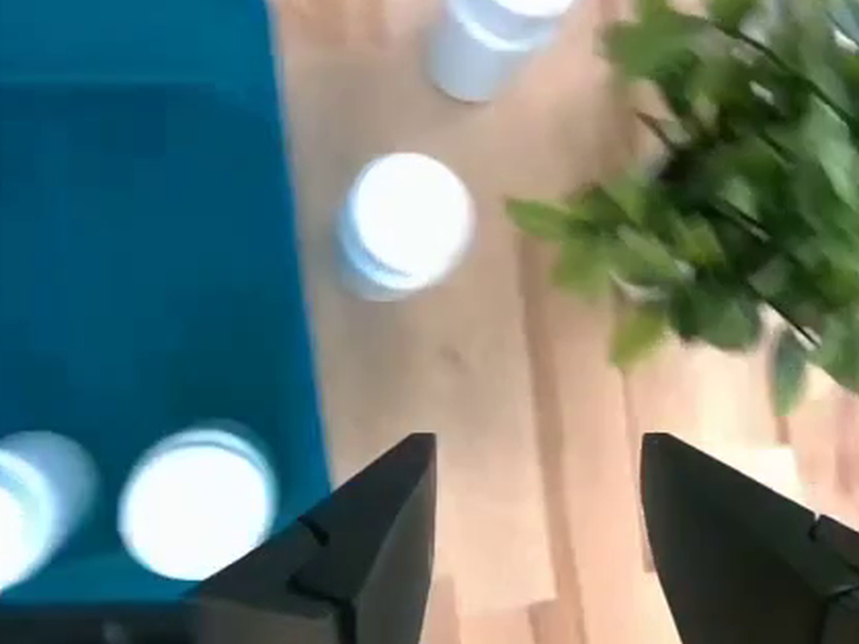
[request] Which way in the onboard image, up or down, gets the tool pointing at the plant?
[reply] Up
[request] What lateral offset do the fingertips have to make up to be aligned with the white cap at pixel 199,491 (mm)?
[reply] Left by 88 millimetres
[request] gap between jaw tips and the bottle at pixel 497,27 (mm)?
[reply] 169 millimetres
